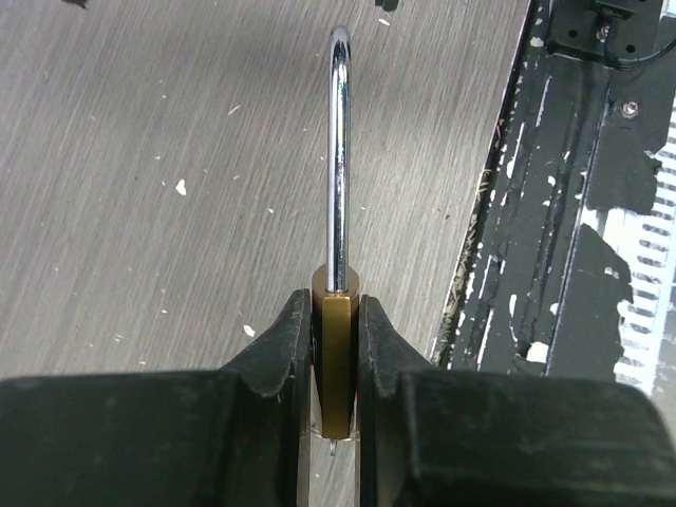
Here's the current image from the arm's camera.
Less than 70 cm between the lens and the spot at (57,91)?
yes

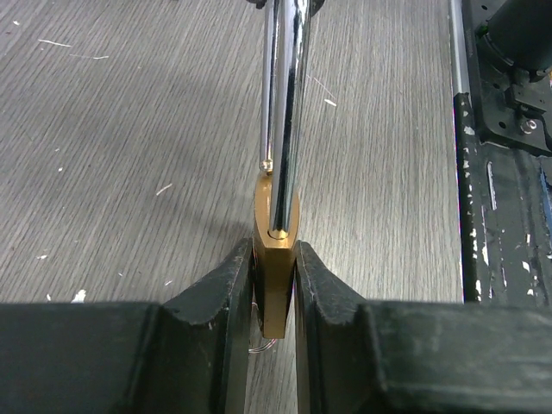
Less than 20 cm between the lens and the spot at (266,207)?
yes

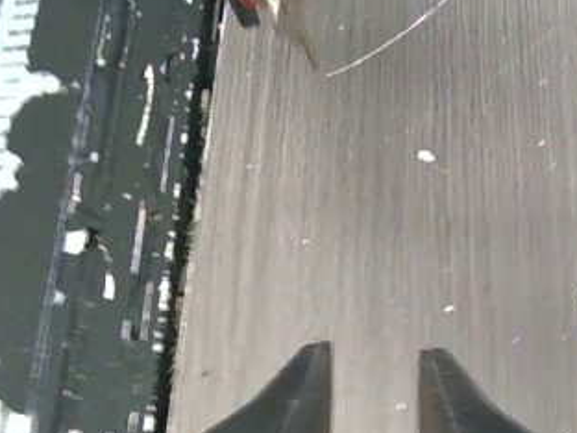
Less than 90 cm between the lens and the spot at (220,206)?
yes

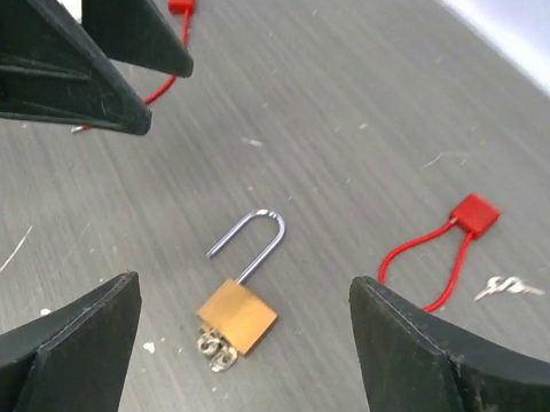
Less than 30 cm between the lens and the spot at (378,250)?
no

